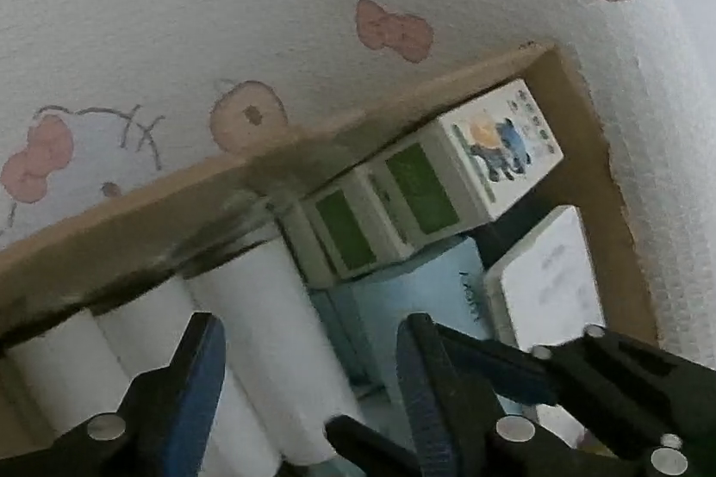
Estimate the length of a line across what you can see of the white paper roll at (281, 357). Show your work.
Physical size ≈ 4.2 cm
Endpoints: (238, 379), (326, 336)
Apparent size = sqrt((326 - 238)^2 + (379 - 336)^2) = 98 px
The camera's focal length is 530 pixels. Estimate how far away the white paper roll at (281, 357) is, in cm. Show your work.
Distance from the camera = focal length * physical size / apparent size = 530 * 4.2 / 98 = 22.7 cm
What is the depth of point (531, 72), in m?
0.257
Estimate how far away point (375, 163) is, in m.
0.219
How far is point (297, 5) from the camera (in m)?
0.344
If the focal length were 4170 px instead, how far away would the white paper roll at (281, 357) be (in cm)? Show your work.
Distance from the camera = focal length * physical size / apparent size = 4170 * 4.2 / 98 = 178.7 cm
